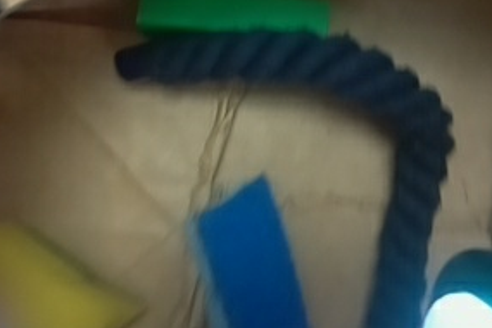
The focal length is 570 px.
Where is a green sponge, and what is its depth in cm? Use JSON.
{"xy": [233, 7], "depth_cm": 18.1}
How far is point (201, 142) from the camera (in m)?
0.209
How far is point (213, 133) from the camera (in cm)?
20.6
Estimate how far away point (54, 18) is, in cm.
21.5
